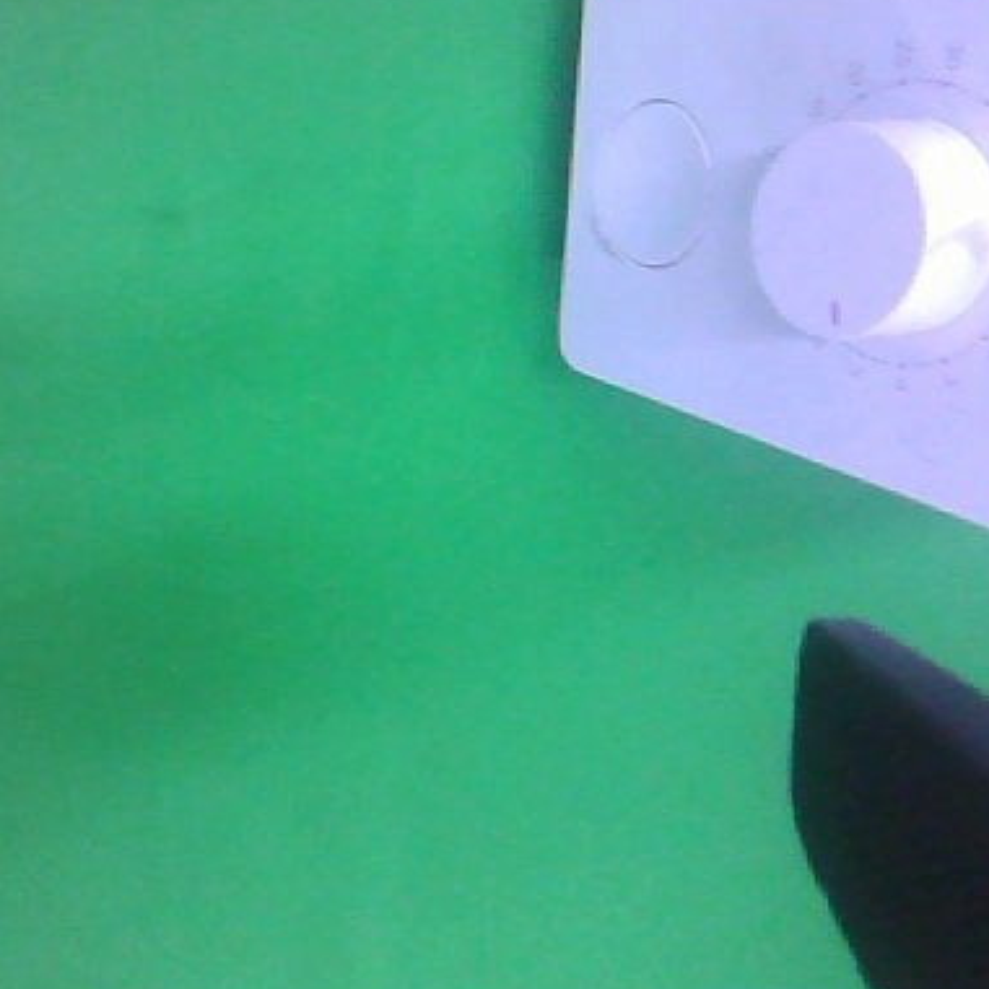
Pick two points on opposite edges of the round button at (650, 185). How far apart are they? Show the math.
Actual size ≈ 3.4 cm
Edge pixels: (650, 99), (650, 266)
Size in pixels = 266 - 99 = 167 px
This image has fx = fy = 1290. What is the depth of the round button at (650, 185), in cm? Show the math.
Distance from the camera = focal length · actual size / size in pixels = 1290 · 3.4 / 167 = 26.3 cm
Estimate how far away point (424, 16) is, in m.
0.287
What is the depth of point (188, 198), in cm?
27.4
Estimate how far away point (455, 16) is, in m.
0.290
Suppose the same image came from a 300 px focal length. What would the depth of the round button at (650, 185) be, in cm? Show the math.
Distance from the camera = focal length · actual size / size in pixels = 300 · 3.4 / 167 = 6.1 cm
